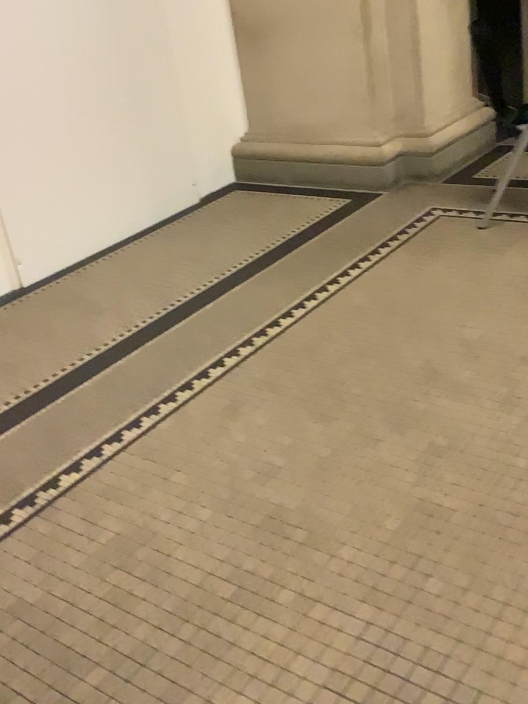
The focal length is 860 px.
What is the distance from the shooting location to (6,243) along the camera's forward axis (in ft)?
12.4

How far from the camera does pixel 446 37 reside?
439 cm

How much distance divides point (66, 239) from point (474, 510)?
2.61m

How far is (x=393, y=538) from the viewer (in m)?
2.01

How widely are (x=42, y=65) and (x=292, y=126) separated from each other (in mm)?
1425

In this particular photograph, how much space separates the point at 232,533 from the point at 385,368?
0.84m

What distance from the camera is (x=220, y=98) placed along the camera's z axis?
471 cm

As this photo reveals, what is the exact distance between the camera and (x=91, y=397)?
9.33 feet

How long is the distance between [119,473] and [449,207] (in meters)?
2.23

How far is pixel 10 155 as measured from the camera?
370cm

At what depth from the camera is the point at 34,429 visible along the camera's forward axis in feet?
8.92

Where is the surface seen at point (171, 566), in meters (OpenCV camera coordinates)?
(-0.21, 0.50, 2.05)

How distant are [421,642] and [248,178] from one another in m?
3.46

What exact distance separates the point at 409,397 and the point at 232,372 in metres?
0.62

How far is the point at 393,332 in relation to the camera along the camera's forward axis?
2.92 metres

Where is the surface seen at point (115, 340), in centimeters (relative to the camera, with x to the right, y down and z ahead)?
(-55, -4, 320)

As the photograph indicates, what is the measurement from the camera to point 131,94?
4177 mm

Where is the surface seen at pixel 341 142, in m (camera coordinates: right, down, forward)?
(0.41, -1.11, 4.46)
